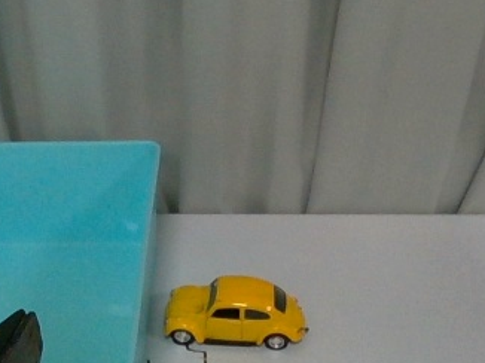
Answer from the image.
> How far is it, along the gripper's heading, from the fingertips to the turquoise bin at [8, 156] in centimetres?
37.4cm
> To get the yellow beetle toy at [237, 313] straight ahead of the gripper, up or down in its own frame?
down
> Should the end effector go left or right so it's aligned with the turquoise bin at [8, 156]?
left
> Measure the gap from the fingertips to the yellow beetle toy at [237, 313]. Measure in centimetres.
33.6cm
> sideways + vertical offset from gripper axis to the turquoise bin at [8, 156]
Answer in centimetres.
left by 18.4cm / down by 15.8cm
